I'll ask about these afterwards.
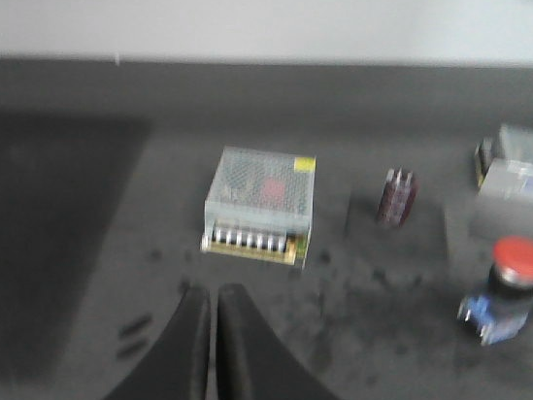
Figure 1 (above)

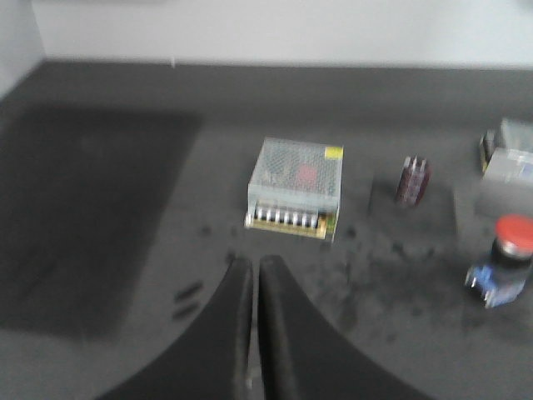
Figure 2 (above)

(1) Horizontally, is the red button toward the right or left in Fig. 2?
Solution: Right
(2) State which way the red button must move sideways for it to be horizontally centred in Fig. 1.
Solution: Left
